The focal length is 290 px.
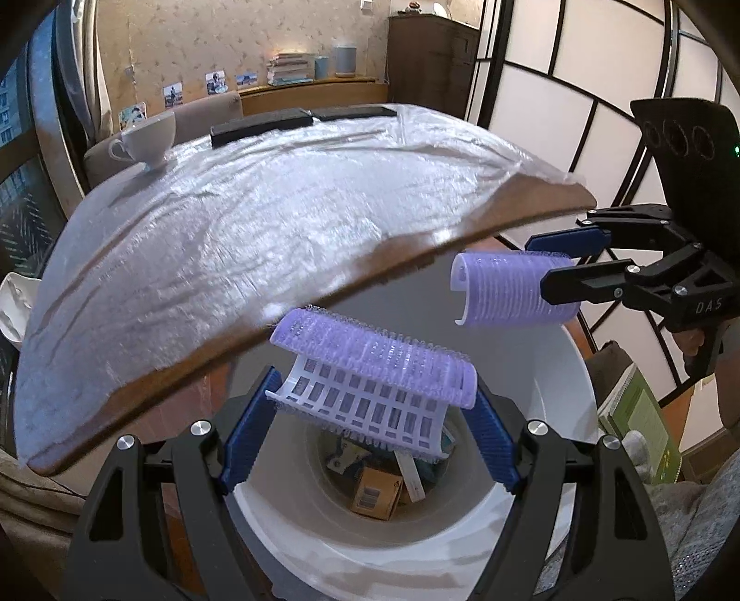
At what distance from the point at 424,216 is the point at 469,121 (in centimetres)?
170.1

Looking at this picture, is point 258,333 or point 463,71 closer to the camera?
point 258,333

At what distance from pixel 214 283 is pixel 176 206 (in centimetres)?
12.8

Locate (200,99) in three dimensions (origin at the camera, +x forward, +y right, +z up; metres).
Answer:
(1.016, -0.882, 1.066)

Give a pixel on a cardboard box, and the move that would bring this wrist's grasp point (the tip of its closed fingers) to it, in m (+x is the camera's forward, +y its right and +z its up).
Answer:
(377, 493), offset (0.133, 0.010, -0.177)

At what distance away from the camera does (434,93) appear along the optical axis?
145.3 centimetres

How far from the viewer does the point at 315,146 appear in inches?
11.65

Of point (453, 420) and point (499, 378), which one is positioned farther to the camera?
point (453, 420)

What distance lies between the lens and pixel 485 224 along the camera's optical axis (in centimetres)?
20.4

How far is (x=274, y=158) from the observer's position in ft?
0.882

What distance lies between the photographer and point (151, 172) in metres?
0.273

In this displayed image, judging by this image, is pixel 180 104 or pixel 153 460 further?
pixel 180 104

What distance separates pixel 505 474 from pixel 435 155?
321 millimetres

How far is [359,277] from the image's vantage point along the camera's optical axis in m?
0.158

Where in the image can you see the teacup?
(148, 138)

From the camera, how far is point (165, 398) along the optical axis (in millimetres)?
108

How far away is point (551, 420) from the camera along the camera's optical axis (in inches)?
8.06

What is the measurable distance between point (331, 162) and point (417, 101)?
1747mm

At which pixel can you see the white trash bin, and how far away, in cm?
(532, 370), 24.4 cm

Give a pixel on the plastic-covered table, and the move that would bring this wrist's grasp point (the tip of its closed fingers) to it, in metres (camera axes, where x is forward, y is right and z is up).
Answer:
[278, 221], offset (0.059, -0.064, 0.091)

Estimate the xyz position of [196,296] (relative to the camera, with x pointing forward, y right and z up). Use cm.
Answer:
(14.1, -9.8, 0.3)
